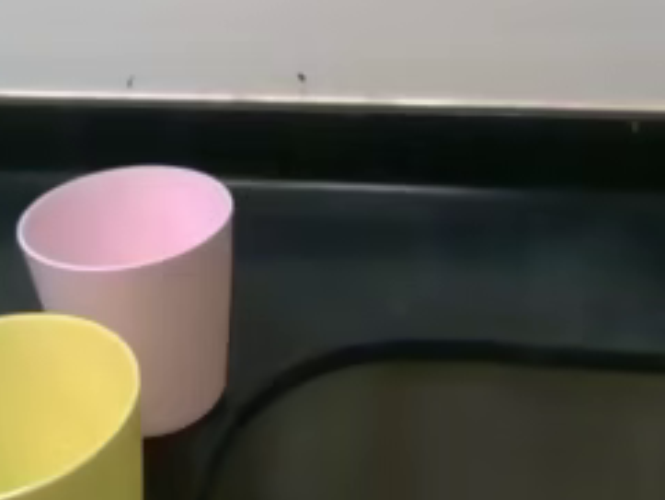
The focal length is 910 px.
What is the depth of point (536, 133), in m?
0.47
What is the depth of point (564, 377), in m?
0.36
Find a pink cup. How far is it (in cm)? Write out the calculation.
Pixel: (125, 233)
Opposite edges: (108, 171), (195, 418)
Apparent size = √((195 - 108)² + (418 - 171)²) = 262 px
True size ≈ 10.0 cm
Distance = focal length × true size / apparent size = 910 × 10.0 / 262 = 34.7 cm
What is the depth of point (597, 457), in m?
0.36
